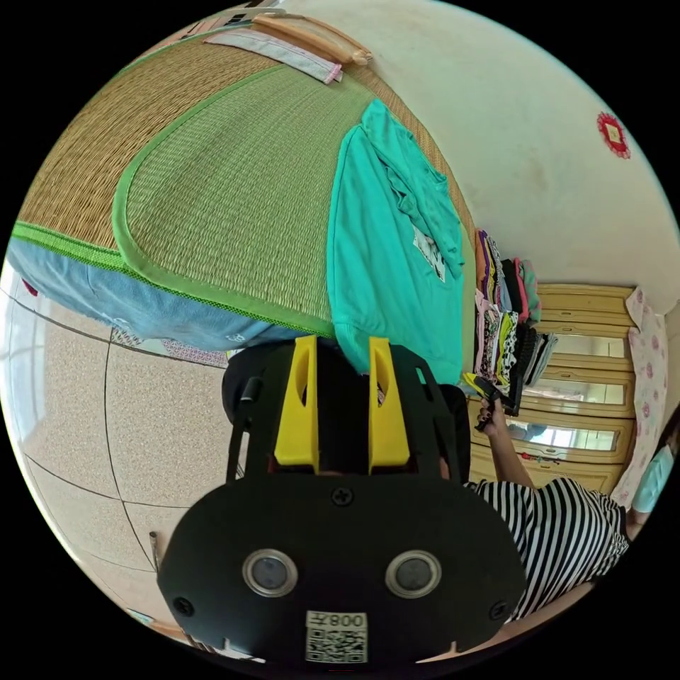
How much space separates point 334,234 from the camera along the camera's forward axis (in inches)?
9.60

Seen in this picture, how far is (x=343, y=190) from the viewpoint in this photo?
0.835 ft

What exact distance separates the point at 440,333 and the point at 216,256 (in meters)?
0.556

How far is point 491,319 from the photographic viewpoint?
908 millimetres

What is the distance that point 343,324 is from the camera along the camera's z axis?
0.240m

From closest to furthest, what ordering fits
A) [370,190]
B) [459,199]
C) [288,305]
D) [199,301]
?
[199,301] < [288,305] < [370,190] < [459,199]

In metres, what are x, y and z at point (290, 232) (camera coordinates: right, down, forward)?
(-0.062, -0.134, 0.209)

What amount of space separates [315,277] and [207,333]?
15.1cm

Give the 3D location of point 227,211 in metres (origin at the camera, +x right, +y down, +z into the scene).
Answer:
(-0.118, -0.137, 0.154)

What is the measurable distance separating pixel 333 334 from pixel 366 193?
0.261m

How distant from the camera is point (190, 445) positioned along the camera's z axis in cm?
59.9

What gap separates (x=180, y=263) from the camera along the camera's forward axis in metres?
0.131

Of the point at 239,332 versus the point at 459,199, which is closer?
the point at 239,332

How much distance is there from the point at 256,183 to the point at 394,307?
28.6 centimetres

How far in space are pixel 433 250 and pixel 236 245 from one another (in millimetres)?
526

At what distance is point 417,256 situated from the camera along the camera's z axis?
41.8 centimetres

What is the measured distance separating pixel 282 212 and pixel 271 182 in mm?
45

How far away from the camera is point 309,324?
22.7 cm

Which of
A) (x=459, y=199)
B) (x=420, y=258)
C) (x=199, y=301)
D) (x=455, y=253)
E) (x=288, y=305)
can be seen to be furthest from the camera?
(x=459, y=199)

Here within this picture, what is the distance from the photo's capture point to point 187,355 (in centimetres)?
59.8

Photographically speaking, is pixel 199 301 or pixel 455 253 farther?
pixel 455 253

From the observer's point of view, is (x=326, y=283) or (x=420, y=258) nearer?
(x=326, y=283)

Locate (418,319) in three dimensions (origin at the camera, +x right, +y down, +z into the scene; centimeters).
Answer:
(16.3, -5.9, 41.2)
